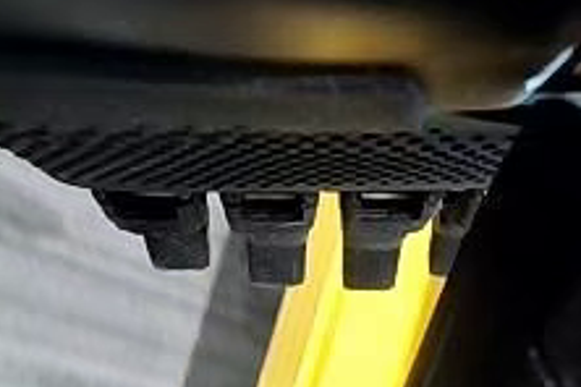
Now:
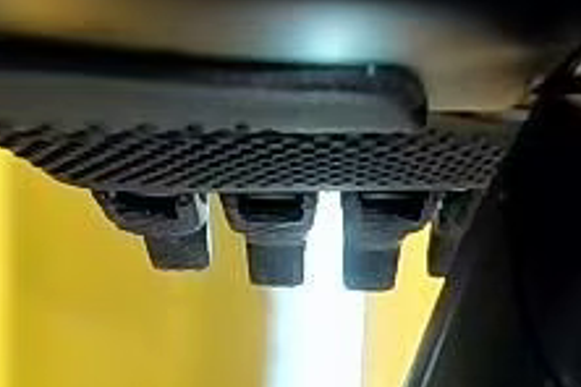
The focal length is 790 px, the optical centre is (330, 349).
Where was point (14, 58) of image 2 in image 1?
on the gripper
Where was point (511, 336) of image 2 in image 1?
on the gripper
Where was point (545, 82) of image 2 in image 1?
on the gripper
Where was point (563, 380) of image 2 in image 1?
on the gripper
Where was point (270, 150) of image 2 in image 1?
on the gripper
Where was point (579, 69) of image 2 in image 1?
on the gripper
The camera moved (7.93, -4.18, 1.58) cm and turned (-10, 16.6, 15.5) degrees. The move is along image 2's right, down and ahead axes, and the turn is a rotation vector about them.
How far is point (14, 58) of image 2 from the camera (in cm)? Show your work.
Match in image 1: it moves with the camera, so can't triangulate
Estimated depth ≈ 6.0 cm
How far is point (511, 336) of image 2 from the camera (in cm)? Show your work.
Match in image 1: it moves with the camera, so can't triangulate
Estimated depth ≈ 6.3 cm
